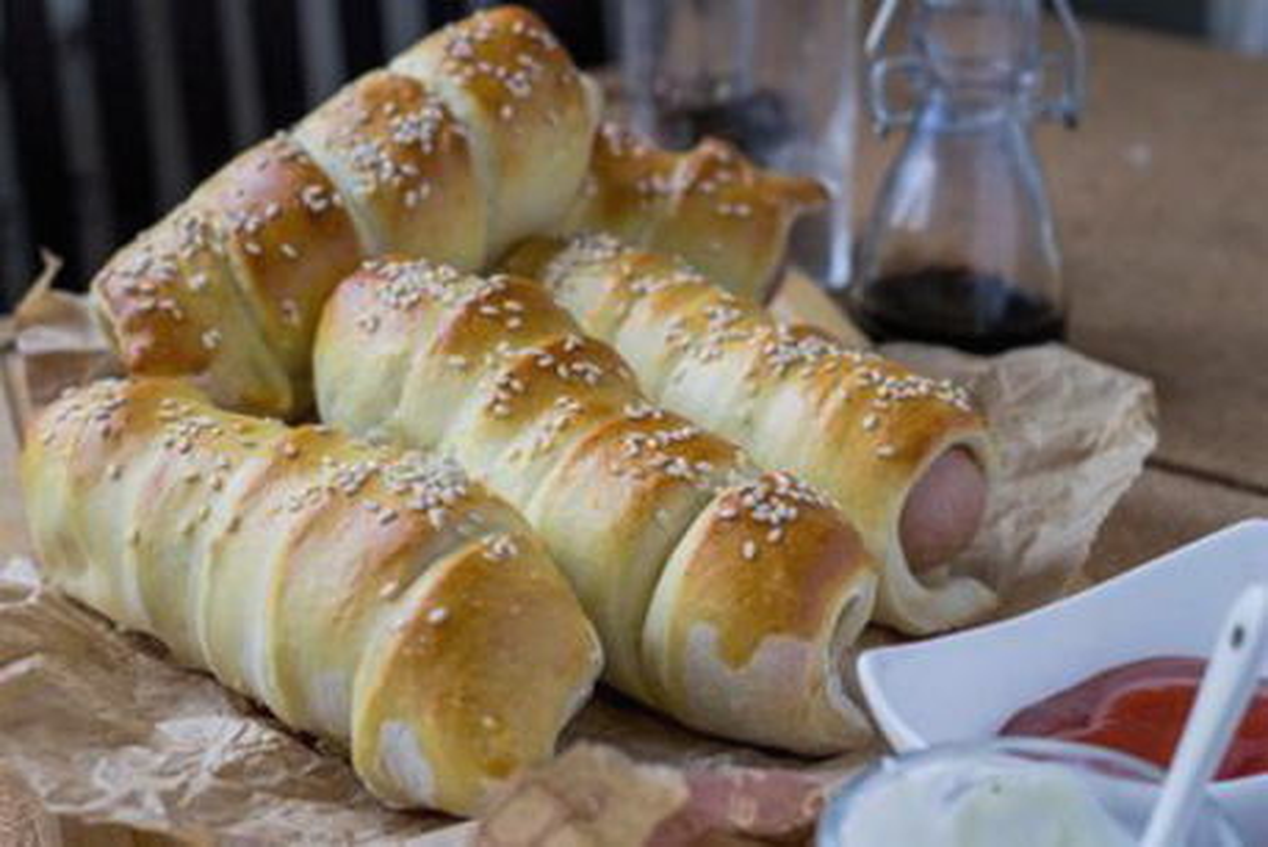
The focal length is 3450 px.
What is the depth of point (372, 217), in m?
0.69
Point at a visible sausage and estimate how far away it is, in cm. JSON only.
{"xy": [942, 510], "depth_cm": 62.3}
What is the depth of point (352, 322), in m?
0.66
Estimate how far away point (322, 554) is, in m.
0.58
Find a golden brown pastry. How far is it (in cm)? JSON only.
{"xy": [317, 579], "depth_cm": 58.0}
